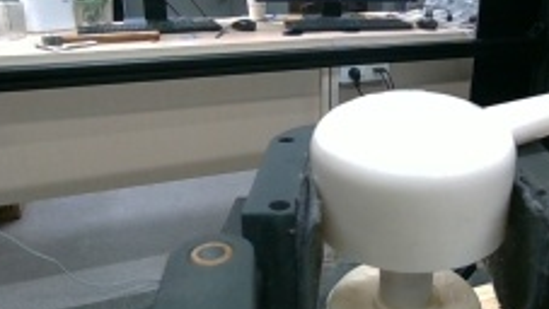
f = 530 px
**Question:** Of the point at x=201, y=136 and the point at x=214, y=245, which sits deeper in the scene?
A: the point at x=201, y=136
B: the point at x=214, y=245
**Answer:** A: the point at x=201, y=136

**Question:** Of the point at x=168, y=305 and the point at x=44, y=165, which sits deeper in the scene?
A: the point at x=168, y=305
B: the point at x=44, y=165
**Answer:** B: the point at x=44, y=165

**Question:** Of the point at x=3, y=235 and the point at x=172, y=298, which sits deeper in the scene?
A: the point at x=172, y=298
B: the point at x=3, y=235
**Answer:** B: the point at x=3, y=235

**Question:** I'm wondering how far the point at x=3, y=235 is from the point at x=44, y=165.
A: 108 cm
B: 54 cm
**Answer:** B: 54 cm

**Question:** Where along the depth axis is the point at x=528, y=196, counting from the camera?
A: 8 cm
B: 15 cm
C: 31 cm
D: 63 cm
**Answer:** A: 8 cm

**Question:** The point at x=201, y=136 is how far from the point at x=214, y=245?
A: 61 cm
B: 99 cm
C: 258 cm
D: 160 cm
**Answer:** D: 160 cm

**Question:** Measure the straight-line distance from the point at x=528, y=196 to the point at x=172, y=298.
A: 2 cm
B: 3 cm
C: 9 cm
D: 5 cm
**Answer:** D: 5 cm

